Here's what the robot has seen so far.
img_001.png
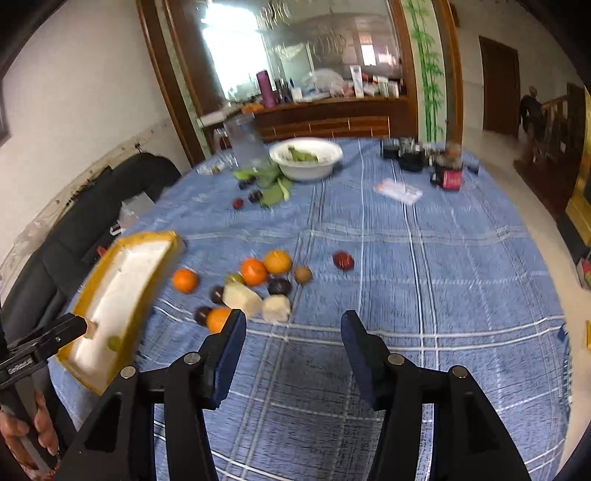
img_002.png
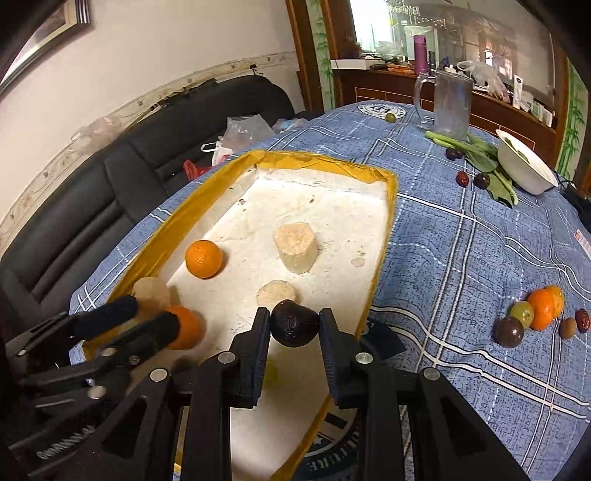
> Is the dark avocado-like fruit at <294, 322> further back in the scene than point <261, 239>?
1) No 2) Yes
1
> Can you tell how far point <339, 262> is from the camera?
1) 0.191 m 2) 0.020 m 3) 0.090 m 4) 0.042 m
1
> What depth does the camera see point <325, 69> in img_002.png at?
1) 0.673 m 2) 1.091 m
2
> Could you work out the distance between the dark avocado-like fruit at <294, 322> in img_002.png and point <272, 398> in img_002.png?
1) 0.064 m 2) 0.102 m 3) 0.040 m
1
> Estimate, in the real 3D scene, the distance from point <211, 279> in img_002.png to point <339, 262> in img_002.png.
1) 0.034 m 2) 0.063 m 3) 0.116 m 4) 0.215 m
3
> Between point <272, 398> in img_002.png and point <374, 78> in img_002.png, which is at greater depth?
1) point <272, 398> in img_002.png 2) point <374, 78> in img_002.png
2
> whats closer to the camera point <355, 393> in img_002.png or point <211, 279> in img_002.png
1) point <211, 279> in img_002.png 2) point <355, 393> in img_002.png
2
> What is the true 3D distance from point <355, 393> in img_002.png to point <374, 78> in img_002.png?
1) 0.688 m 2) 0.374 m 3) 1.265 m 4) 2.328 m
3
